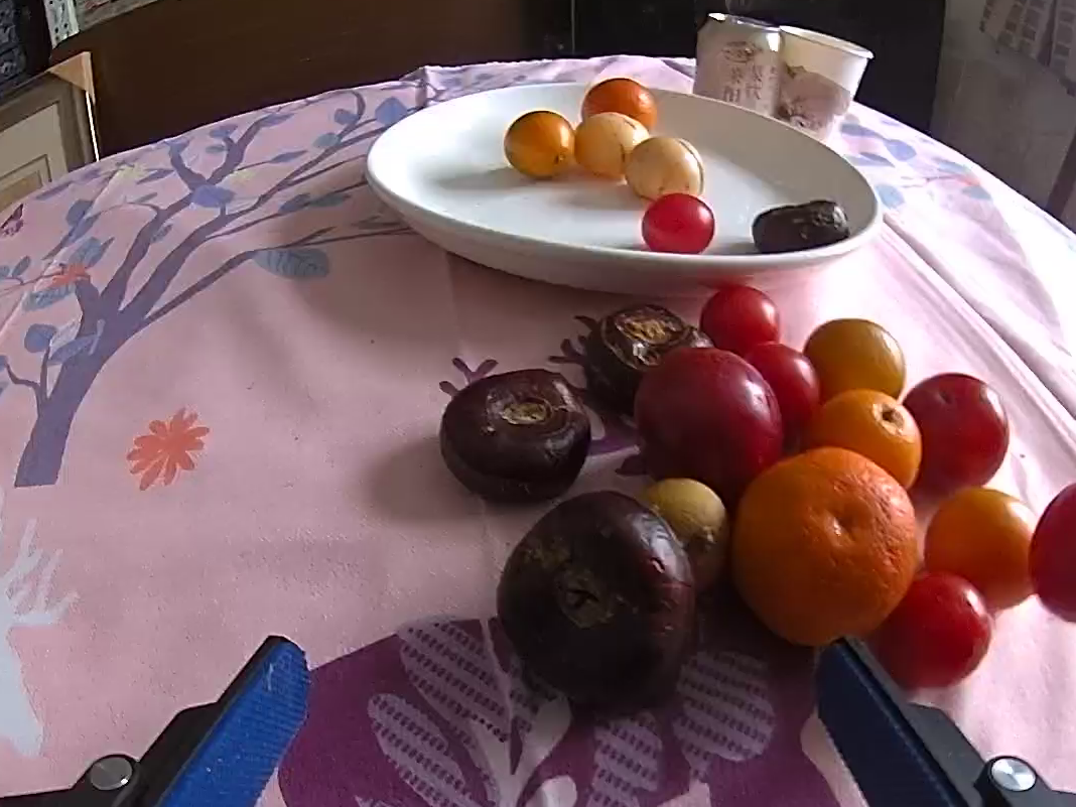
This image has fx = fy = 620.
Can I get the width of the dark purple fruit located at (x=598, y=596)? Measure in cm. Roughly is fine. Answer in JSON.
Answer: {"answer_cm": 4}
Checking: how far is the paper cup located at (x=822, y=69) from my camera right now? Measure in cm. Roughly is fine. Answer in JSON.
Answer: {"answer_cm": 35}
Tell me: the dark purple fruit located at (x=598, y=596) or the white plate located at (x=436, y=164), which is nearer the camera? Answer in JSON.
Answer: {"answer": "dark purple fruit"}
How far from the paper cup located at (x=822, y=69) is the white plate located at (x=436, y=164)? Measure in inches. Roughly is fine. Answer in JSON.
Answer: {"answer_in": 12}
